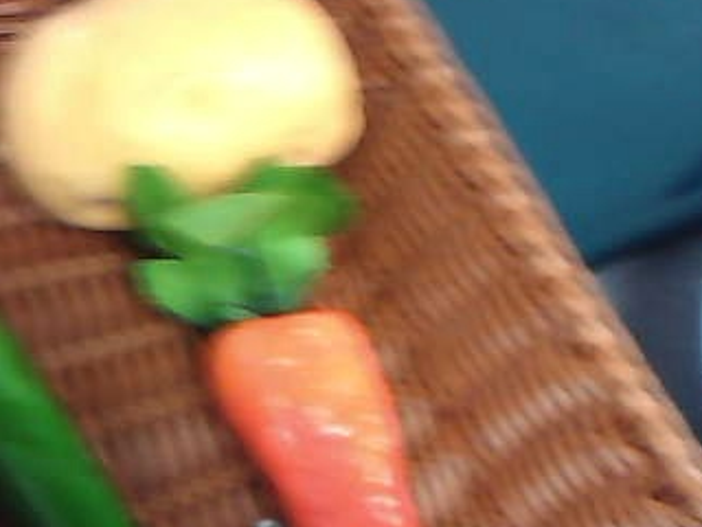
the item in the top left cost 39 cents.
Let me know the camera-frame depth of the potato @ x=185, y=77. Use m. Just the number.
0.255
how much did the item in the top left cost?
39 cents
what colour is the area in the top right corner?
dark teal
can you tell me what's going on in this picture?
it's a blurry close-up of a toy-looking carrot with leaves, a yellow potato-like thing and part of a long green thing on brown wicker.
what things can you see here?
carrot, potato-like thing, long green thing, brown wicker
